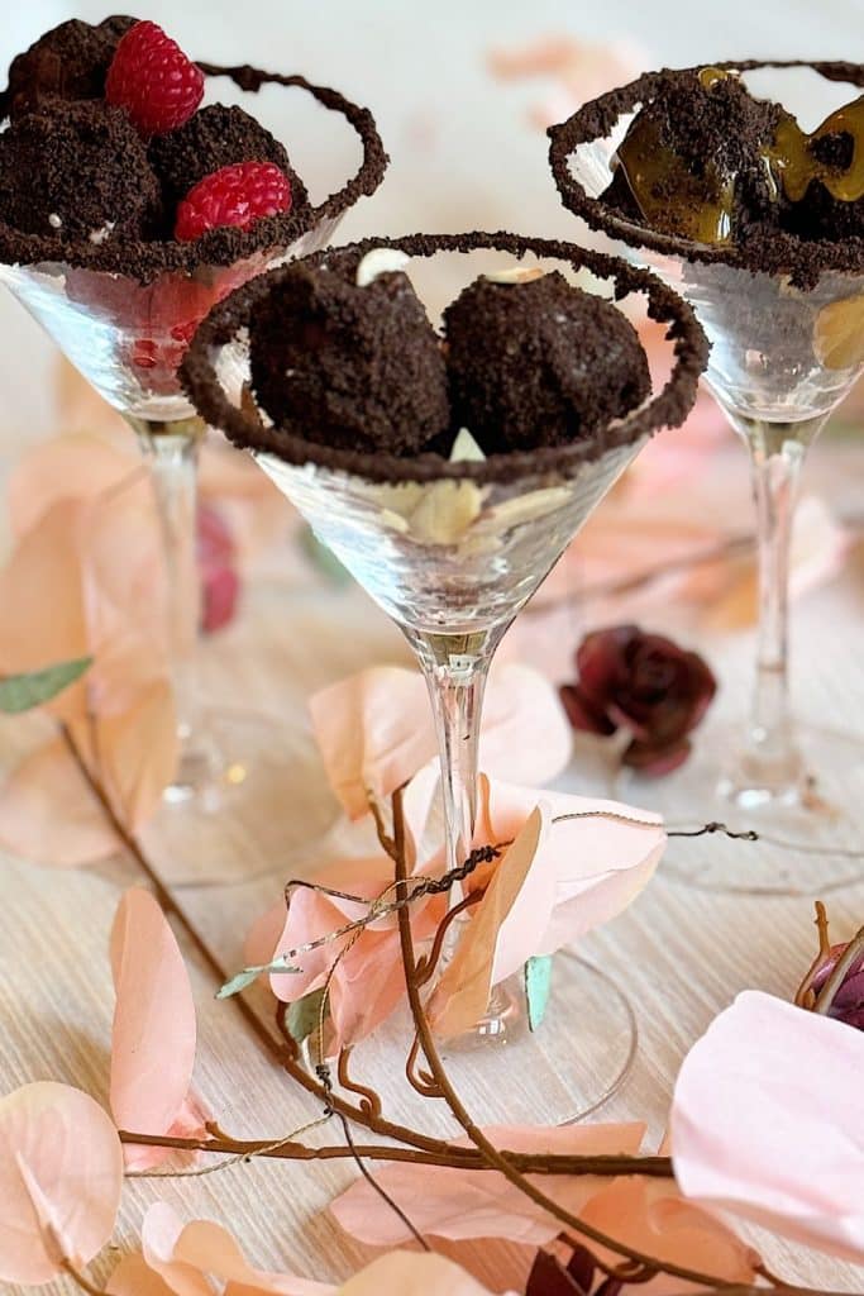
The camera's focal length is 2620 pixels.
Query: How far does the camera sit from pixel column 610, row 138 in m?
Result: 0.607
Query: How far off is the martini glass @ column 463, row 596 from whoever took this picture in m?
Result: 0.539
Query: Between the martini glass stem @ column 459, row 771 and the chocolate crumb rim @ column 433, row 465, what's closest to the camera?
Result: chocolate crumb rim
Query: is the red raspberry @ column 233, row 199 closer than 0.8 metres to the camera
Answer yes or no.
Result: yes
